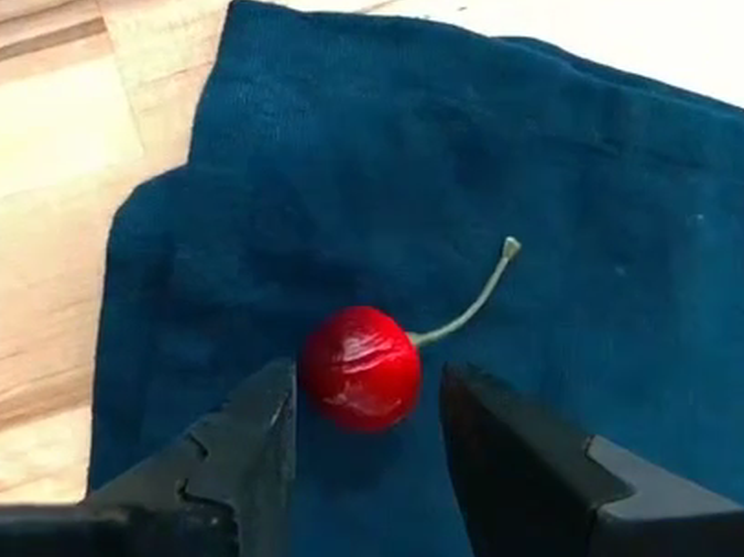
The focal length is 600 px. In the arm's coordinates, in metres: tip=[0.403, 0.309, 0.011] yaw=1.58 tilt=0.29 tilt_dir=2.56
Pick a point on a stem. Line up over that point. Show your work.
Stem: pixel (420, 338)
Going straight down, the gripper lands at: (379, 389)
Offset right in the image ≈ 0.011 m
Offset up in the image ≈ 0.008 m
Image right, in the arm's axes = (cos(yaw), sin(yaw)) = (cos(1.58), sin(1.58)) = (-0.009, 1.000)
Image up, in the arm's axes = (-sin(yaw), cos(yaw)) = (-1.000, -0.009)
Move = offset right × image right + offset up × image up = 0.011 × (-0.009, 1.000) + 0.008 × (-1.000, -0.009) = (-0.008, 0.011) m
Goal = tip + move = (0.403, 0.309) + (-0.008, 0.011) = (0.395, 0.320) m
Length of the move = √((-0.008)² + 0.011²) = 0.014 m
Lined up before the move (within 0.02 m)? 0.014 < 0.02, so yes
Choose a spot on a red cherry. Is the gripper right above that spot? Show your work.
Red cherry: pixel (360, 369)
Going straight down, the gripper lands at: (379, 389)
Offset right in the image ≈ -0.004 m
Offset up in the image ≈ 0.005 m
Image right, in the arm's axes = (cos(yaw), sin(yaw)) = (cos(1.58), sin(1.58)) = (-0.009, 1.000)
Image up, in the arm's axes = (-sin(yaw), cos(yaw)) = (-1.000, -0.009)
Move = offset right × image right + offset up × image up = -0.004 × (-0.009, 1.000) + 0.005 × (-1.000, -0.009) = (-0.005, -0.004) m
Goal = tip + move = (0.403, 0.309) + (-0.005, -0.004) = (0.398, 0.305) m
Length of the move = √((-0.005)² + (-0.004)²) = 0.006 m
Lined up (within 0.02 m)? 0.006 < 0.02, so yes
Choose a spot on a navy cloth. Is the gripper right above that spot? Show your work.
Navy cloth: pixel (693, 317)
Going straight down, the gripper lands at: (379, 389)
Offset right in the image ≈ 0.073 m
Offset up in the image ≈ 0.010 m
Image right, in the arm's axes = (cos(yaw), sin(yaw)) = (cos(1.58), sin(1.58)) = (-0.009, 1.000)
Image up, in the arm's axes = (-sin(yaw), cos(yaw)) = (-1.000, -0.009)
Move = offset right × image right + offset up × image up = 0.073 × (-0.009, 1.000) + 0.010 × (-1.000, -0.009) = (-0.011, 0.073) m
Goal = tip + move = (0.403, 0.309) + (-0.011, 0.073) = (0.392, 0.382) m
Length of the move = √((-0.011)² + 0.073²) = 0.074 m
Lined up (within 0.02 m)? 0.074 ≥ 0.02, so no
